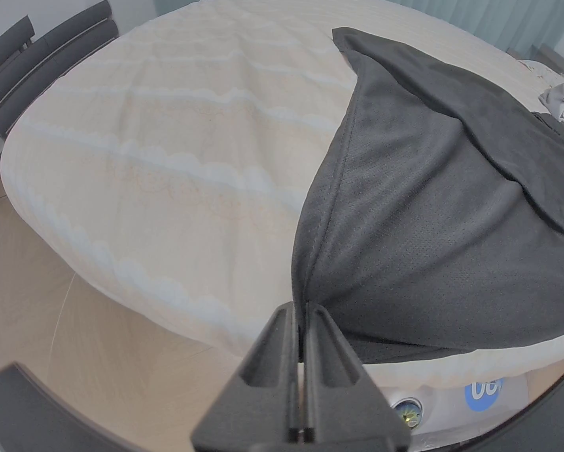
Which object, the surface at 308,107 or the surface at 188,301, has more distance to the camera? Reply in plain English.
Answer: Seen from the camera, of the surface at 308,107 and the surface at 188,301 the further one is the surface at 308,107.
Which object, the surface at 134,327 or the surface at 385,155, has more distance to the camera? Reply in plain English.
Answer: Seen from the camera, of the surface at 134,327 and the surface at 385,155 the further one is the surface at 134,327.
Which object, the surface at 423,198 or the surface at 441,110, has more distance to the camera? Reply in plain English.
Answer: Seen from the camera, of the surface at 423,198 and the surface at 441,110 the further one is the surface at 441,110.
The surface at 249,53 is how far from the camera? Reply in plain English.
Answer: Looking through the camera, the surface at 249,53 is about 20 cm away.
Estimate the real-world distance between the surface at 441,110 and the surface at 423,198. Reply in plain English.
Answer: A string stretched from the surface at 441,110 to the surface at 423,198 would measure 12 cm.
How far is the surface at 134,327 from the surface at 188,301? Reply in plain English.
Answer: The distance separating the surface at 134,327 and the surface at 188,301 is roughly 55 cm.
